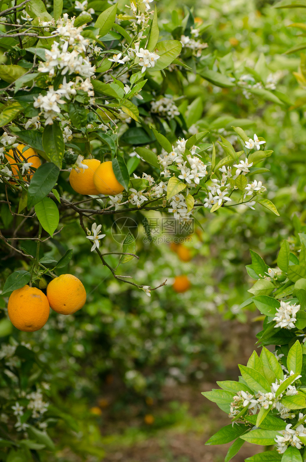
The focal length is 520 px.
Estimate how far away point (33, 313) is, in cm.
88.2
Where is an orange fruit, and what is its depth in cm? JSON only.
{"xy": [28, 308], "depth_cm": 87.8}
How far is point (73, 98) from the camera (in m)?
0.782
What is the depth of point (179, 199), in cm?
90.1
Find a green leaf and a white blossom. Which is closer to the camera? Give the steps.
Green leaf: pixel (54, 143), depth ≈ 79.6 cm
White blossom: pixel (95, 236), depth ≈ 93.8 cm
Compare the depths: 79.6 < 93.8
Closer: green leaf
